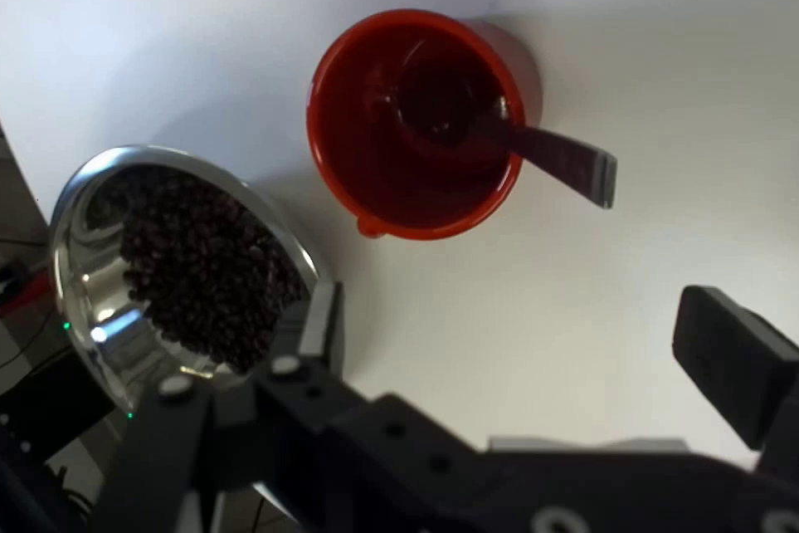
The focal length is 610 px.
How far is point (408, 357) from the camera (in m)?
0.388
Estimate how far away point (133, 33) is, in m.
0.379
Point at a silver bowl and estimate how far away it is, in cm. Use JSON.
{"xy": [124, 351], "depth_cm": 39.8}
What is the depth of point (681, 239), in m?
0.298
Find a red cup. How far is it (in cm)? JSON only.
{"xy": [420, 187], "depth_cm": 28.7}
